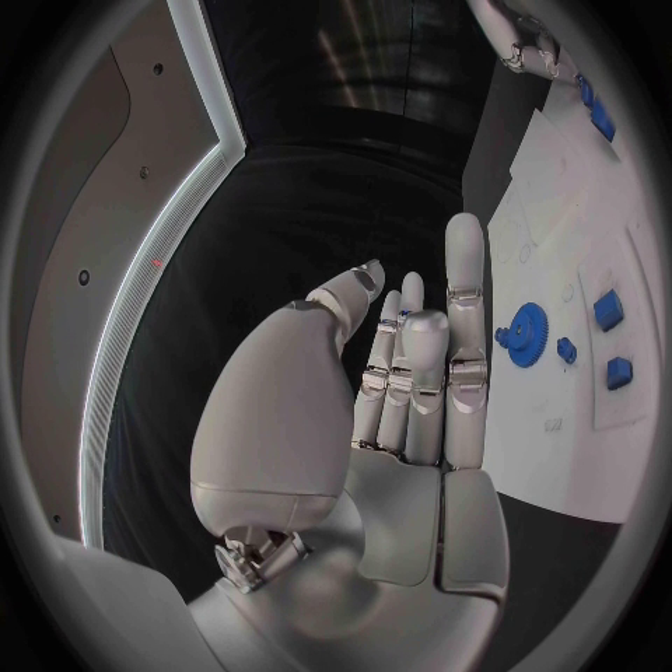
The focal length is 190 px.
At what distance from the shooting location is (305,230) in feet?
2.630

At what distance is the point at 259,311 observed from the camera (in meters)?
0.713

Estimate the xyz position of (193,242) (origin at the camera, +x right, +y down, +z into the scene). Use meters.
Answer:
(-0.911, -0.474, 0.947)

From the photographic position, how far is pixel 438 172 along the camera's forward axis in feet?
2.660

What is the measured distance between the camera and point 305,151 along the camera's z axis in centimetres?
102.8

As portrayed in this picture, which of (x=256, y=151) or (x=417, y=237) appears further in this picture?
(x=256, y=151)

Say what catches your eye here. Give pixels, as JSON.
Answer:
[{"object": "gear", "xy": [525, 338]}, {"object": "board", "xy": [560, 448]}]

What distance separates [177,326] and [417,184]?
1361 mm

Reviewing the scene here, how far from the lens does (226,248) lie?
0.864 meters

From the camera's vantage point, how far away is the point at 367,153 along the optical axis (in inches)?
36.20

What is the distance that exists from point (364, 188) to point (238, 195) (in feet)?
2.646

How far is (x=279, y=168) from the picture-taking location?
1015 mm

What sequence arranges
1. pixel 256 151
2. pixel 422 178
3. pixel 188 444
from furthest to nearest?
pixel 256 151
pixel 422 178
pixel 188 444

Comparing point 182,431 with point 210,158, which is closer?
point 182,431

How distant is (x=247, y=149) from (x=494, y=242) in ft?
5.974

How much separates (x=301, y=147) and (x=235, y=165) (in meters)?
0.593

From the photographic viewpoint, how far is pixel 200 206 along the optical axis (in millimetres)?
1065

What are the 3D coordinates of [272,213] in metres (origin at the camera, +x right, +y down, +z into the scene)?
(-0.341, -0.511, 0.878)
